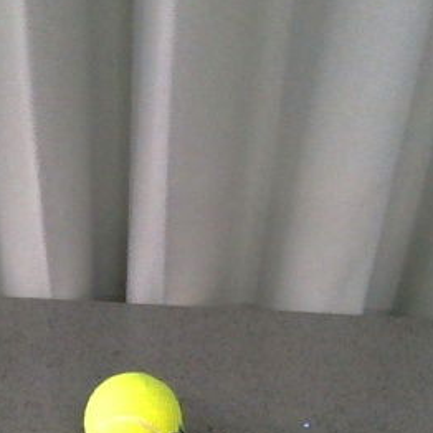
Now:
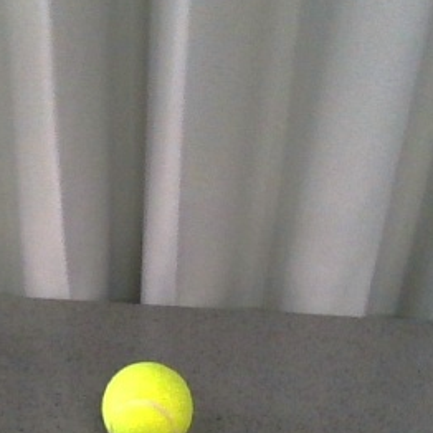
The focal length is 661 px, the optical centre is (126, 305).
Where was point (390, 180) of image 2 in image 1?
[390, 172]
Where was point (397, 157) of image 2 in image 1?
[398, 148]
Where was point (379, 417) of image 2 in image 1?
[380, 425]
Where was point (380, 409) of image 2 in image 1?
[381, 416]
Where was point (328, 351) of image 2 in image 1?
[324, 353]
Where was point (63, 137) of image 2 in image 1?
[41, 128]
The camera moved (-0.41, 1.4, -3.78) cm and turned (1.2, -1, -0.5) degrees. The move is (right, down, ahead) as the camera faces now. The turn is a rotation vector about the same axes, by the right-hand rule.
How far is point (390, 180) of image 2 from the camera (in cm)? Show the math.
Match in image 1: (390, 172)
Lens distortion: small
With the camera's turn undone = (390, 172) rotated by (-1.2, 1, 0.5) degrees = (403, 188)
Disparity in x = 403 - 390 = 13 px
Pixels from centre = 403 - 126 = 277 px
Depth = (focal length · move right - pixels from centre · move ahead) / disparity = (661 · (-0.41) - 277 · (-3.78)) / 13 = (-271.01 - (-1047.06)) / 13 = 776.05 / 13 = 59.7 cm
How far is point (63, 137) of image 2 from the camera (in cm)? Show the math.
Match in image 1: (41, 128)
Lens distortion: small
With the camera's turn undone = (41, 128) rotated by (-1.2, 1, 0.5) degrees = (55, 142)
Disparity in x = 55 - 63 = -8 px, too small to triangulate
Estimated depth ≈ 59.9 cm
